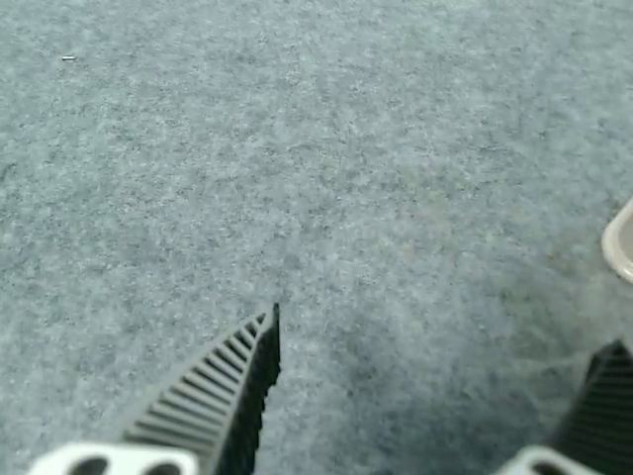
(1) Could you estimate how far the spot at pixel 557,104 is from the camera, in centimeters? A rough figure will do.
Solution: 24 cm
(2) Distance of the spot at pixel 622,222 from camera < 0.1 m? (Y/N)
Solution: N
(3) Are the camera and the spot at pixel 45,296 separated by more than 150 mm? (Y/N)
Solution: Y
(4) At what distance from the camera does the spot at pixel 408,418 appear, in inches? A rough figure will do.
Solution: 7 in
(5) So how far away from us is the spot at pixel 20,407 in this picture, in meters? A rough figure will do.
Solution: 0.18 m
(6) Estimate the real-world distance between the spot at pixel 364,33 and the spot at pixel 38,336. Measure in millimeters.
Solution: 250 mm
